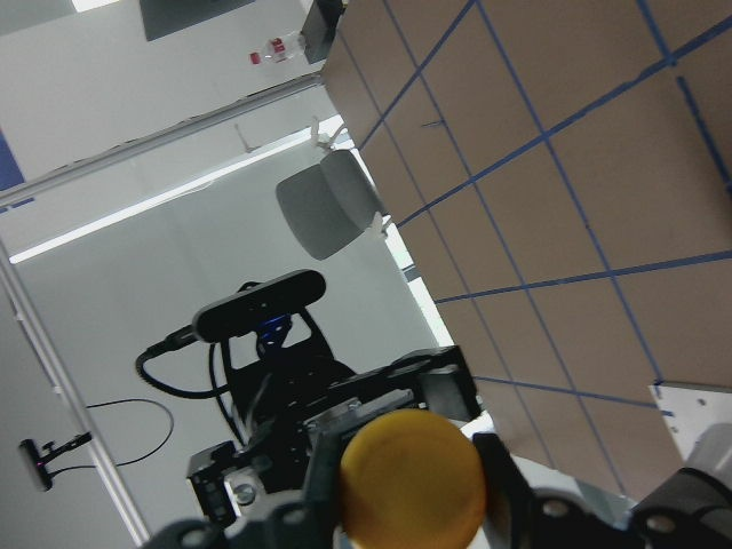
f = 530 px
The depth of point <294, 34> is 149.0 cm.
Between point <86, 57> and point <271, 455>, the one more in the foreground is point <271, 455>.
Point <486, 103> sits 91.5 cm from the camera.
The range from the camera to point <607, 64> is 67.0 cm.
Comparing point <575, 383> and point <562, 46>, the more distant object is point <575, 383>.
